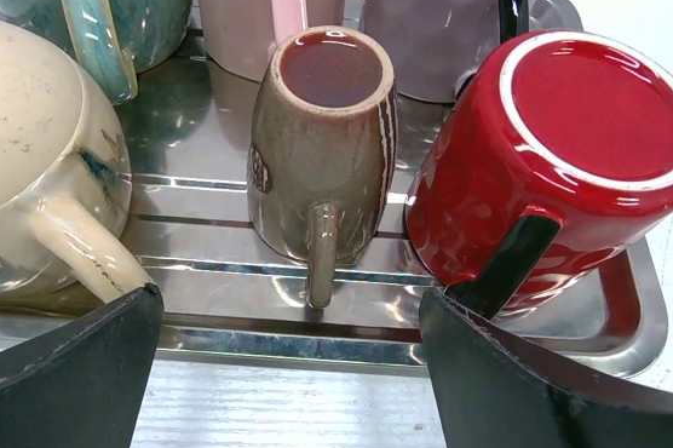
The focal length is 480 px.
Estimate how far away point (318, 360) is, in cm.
19.5
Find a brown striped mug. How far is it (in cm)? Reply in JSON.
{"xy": [321, 161], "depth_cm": 16.6}
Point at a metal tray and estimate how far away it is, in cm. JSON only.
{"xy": [231, 293], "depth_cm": 21.3}
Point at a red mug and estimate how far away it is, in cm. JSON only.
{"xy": [561, 158], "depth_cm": 14.9}
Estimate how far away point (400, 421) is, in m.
0.193
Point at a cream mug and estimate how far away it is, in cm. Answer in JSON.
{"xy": [24, 190], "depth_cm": 15.1}
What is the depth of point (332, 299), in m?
0.214
